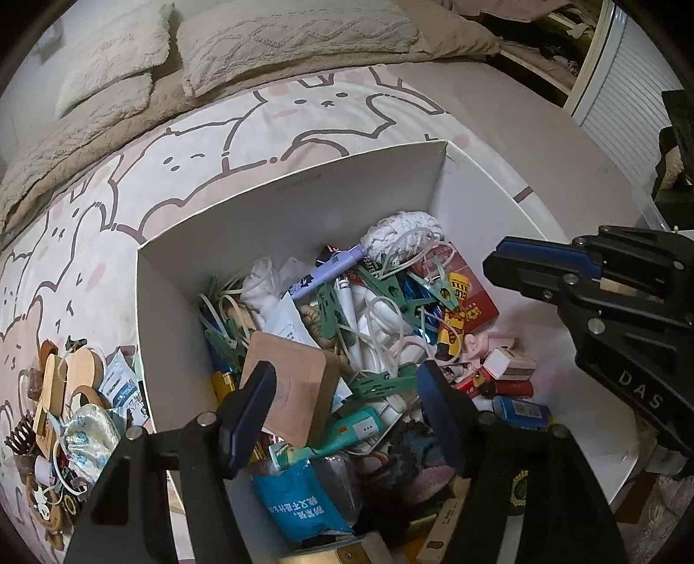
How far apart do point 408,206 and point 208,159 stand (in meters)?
0.325

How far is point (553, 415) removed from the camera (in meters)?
0.174

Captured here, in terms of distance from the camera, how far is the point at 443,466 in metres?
0.140

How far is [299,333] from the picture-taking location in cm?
18.5

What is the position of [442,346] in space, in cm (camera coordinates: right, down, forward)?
(7.6, 3.8, 19.7)

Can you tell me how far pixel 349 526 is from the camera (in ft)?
0.426

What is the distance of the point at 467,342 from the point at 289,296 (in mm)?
151

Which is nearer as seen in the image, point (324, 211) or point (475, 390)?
point (475, 390)

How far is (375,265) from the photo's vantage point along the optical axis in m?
0.237

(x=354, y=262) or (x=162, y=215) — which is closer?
(x=354, y=262)

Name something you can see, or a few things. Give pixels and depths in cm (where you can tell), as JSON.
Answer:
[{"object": "green clothes peg", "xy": [384, 382], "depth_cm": 17.4}, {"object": "white box", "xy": [304, 195], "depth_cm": 18.7}, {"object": "square wooden block", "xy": [291, 386], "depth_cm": 15.6}, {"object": "white slatted door", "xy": [629, 87]}]

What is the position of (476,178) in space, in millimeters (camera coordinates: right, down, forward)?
(106, -96, 182)

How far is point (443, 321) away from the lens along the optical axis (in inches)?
8.00

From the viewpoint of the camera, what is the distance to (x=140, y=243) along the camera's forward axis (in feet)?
0.922

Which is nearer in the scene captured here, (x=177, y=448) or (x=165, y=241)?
(x=177, y=448)

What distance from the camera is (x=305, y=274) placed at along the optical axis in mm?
234

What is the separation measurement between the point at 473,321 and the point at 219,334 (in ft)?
0.719

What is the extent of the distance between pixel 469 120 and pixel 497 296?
39.5 cm
